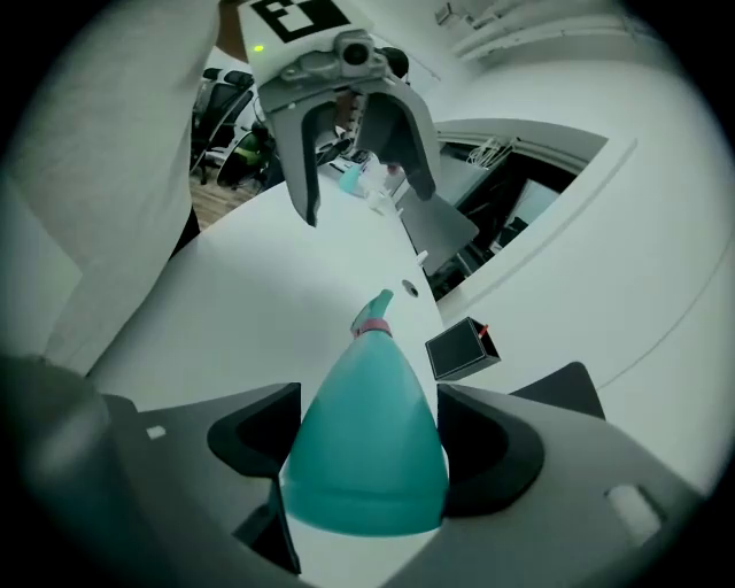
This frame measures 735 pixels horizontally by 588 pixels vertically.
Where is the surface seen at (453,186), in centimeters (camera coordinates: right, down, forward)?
(82.7, -105.1, 143.0)

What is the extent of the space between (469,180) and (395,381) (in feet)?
5.746

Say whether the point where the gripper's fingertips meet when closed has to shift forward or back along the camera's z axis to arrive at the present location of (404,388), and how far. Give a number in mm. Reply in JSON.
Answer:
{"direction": "back", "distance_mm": 19}

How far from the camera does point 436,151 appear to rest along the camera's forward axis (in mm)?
109

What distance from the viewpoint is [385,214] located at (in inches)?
36.03

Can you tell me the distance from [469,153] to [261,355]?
88.09 inches

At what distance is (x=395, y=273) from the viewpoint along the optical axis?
0.510 m

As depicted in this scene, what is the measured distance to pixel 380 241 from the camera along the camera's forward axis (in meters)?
0.601

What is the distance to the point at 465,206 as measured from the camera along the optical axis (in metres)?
1.156

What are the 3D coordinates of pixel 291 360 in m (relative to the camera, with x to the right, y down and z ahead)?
(-0.093, 0.079, 0.191)

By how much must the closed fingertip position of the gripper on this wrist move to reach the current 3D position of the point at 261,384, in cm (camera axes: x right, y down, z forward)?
(-10.7, 4.3, 4.9)

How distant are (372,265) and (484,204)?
4.178 feet

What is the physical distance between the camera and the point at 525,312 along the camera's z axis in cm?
45.6

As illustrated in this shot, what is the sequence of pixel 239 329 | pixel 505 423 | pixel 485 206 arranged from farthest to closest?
pixel 485 206 → pixel 239 329 → pixel 505 423

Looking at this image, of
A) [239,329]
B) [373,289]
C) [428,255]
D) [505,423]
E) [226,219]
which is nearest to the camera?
[505,423]

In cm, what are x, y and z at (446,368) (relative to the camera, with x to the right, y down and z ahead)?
(15.3, 14.5, 30.9)

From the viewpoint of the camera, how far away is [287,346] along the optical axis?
0.199m

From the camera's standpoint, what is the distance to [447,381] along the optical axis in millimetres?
333

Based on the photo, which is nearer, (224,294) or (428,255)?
(224,294)

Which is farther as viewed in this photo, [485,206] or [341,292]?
[485,206]

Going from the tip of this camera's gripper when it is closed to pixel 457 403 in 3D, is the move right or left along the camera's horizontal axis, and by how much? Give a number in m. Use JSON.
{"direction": "right", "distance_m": 0.053}

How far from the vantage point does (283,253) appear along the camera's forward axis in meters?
0.285

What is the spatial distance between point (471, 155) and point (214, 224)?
5.835 ft

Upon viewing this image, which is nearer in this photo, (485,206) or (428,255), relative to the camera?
(428,255)

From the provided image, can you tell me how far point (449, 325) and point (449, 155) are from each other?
209.9 centimetres

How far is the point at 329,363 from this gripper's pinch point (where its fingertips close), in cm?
12.8

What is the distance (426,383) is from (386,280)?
0.856 ft
